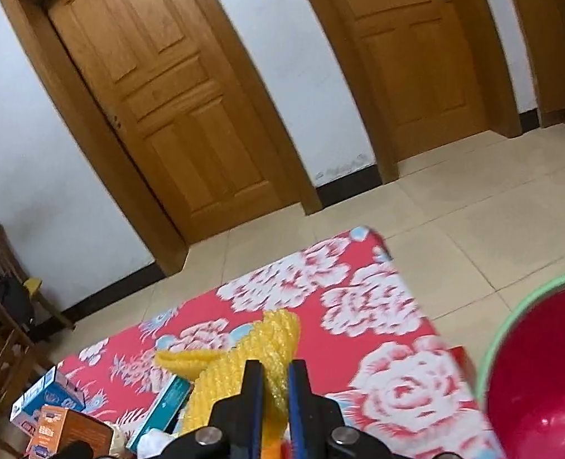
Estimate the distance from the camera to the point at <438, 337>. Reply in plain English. Approximately 0.26 m.
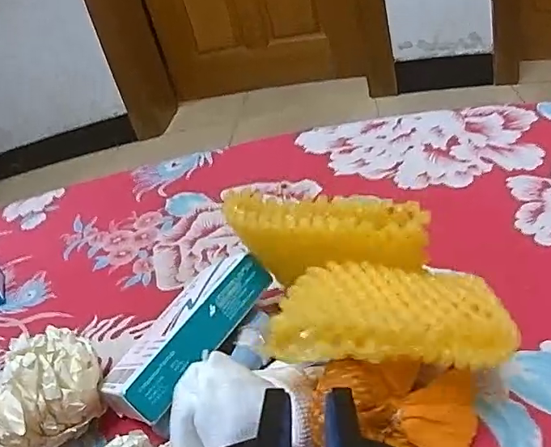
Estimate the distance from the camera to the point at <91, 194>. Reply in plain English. Approximately 0.42 m.
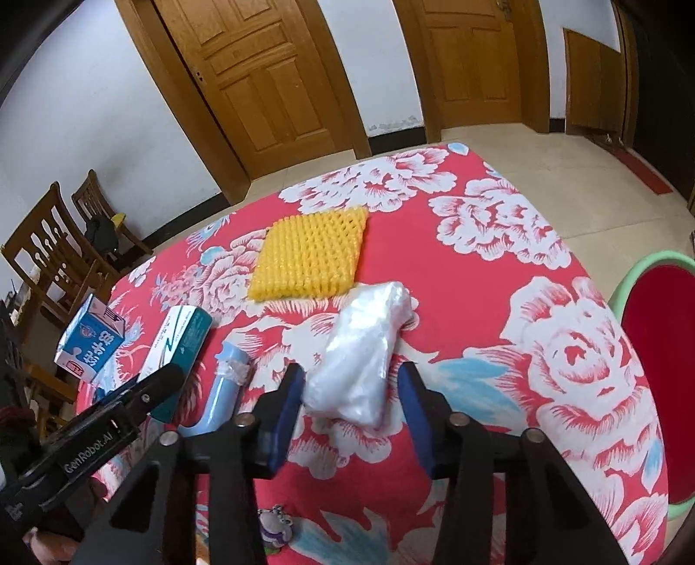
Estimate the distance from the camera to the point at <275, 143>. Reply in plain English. Approximately 1.53 m.
